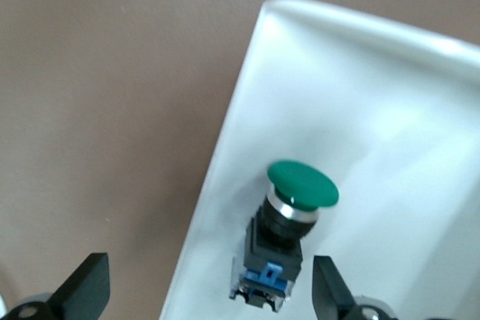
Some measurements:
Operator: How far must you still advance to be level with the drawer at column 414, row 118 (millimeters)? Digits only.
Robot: 47
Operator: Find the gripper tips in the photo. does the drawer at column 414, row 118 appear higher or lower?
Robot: higher
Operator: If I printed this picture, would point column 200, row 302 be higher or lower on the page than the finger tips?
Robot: lower
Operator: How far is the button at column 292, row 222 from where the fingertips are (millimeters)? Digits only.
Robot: 48
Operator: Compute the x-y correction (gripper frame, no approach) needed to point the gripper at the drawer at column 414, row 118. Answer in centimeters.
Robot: 12 right; 7 up
